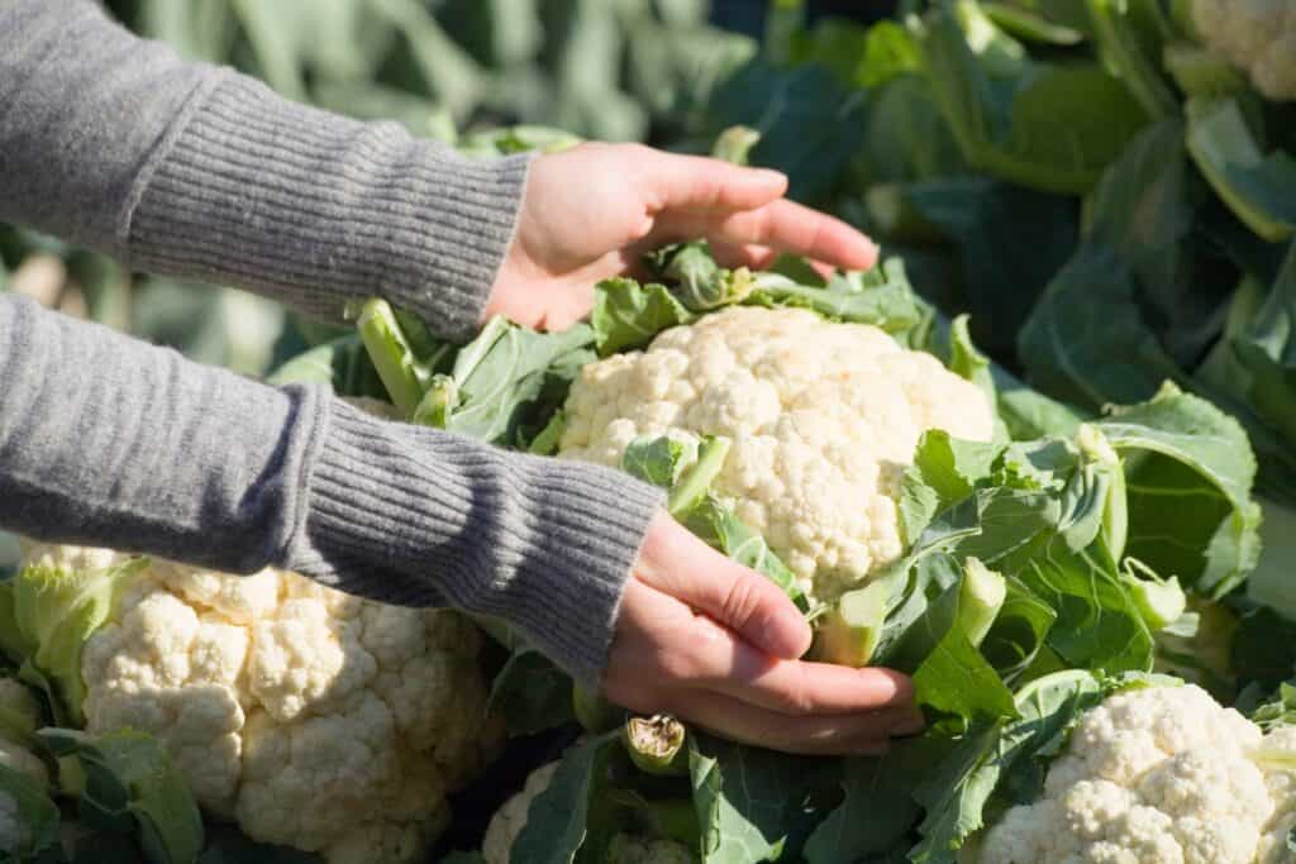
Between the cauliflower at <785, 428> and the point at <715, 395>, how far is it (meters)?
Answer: 0.033 m
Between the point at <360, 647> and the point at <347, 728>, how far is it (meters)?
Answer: 0.032 m
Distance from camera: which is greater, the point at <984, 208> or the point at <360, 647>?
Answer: the point at <984, 208>
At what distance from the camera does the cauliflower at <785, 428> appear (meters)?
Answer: 0.982 m
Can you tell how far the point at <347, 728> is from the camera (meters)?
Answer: 0.978 m
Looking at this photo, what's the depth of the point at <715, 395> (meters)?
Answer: 0.997 m
